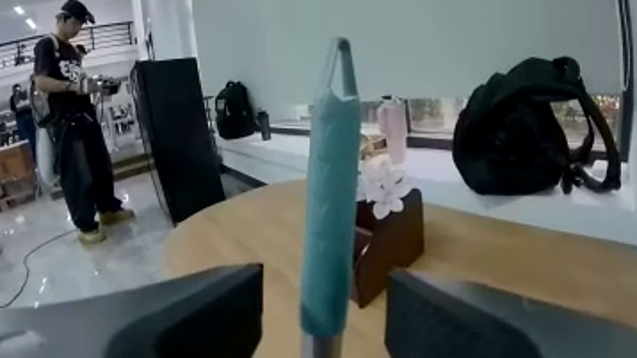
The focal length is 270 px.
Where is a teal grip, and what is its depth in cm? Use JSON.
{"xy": [333, 139], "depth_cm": 9.8}
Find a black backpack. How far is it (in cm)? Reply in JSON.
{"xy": [511, 148], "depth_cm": 59.2}
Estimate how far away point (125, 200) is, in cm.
217.6
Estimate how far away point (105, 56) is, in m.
5.997
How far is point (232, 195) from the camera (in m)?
2.076
